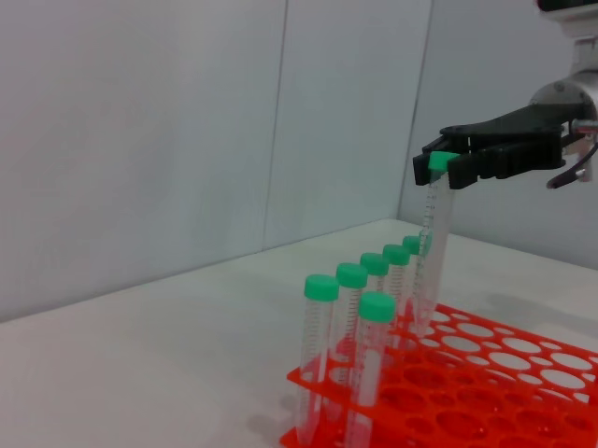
Q1. Less than 690 mm between the lens and the spot at (x=109, y=423)?
A1. yes

Q2. Please report the distance between the lens and the spot at (x=31, y=219).
A2. Around 506 mm.

Q3. What's the distance from my viewpoint to the spot at (x=182, y=48)?
A3. 577 mm, roughly.

